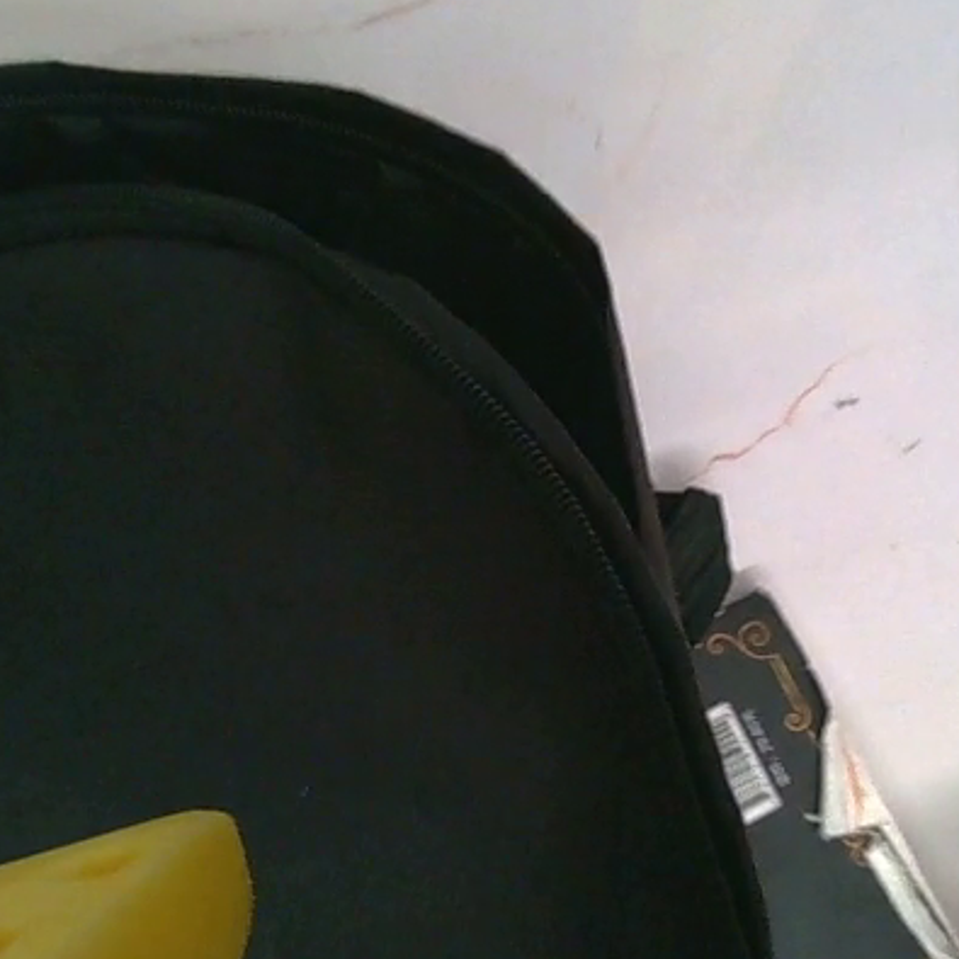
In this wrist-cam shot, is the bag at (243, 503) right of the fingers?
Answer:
No.
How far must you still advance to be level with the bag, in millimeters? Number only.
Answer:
93
